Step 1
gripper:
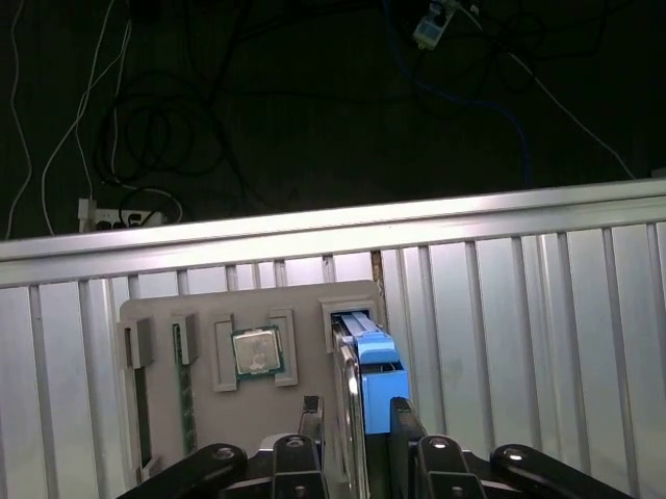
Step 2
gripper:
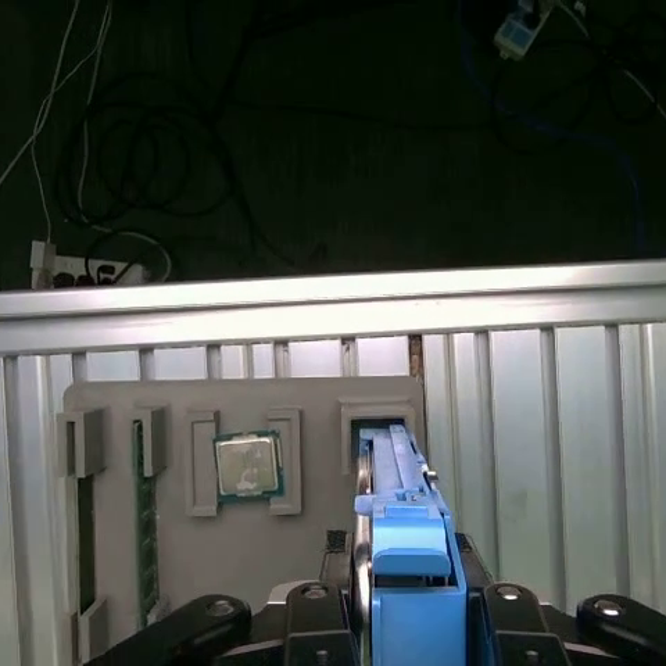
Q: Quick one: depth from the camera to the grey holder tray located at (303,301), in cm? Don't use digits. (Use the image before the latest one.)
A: Thirty-three centimetres
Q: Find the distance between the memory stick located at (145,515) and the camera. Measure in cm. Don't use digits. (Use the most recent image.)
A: Thirty centimetres
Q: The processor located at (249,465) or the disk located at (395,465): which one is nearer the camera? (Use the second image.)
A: The disk
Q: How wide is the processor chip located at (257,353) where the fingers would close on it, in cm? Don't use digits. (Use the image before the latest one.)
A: Four centimetres
